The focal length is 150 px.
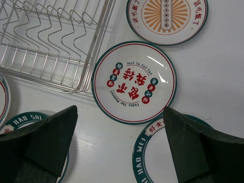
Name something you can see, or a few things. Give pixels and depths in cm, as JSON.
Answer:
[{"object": "sunburst plate", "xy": [167, 17], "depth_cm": 38.6}, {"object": "red-character plate", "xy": [134, 82], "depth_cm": 36.9}]

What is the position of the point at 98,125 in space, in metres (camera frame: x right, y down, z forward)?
(-0.065, 0.086, 0.366)

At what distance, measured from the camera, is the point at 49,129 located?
0.096 meters

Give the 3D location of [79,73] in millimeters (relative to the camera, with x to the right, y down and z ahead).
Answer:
(-117, -44, 389)

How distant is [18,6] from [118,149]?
1.617ft

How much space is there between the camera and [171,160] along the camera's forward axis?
33.1 centimetres

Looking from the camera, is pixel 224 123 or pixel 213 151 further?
pixel 224 123

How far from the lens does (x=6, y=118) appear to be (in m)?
0.391

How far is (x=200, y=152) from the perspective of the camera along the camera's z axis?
7.5 cm

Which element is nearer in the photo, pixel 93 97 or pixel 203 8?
pixel 93 97

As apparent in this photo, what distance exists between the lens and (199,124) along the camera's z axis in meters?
0.096

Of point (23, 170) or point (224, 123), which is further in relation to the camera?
point (224, 123)

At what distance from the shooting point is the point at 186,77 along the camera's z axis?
1.185 feet

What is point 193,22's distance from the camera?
376 millimetres

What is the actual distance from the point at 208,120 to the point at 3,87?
529mm

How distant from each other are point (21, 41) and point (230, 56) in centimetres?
55.6

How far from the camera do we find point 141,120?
339 mm

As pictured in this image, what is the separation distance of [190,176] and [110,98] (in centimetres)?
29.1
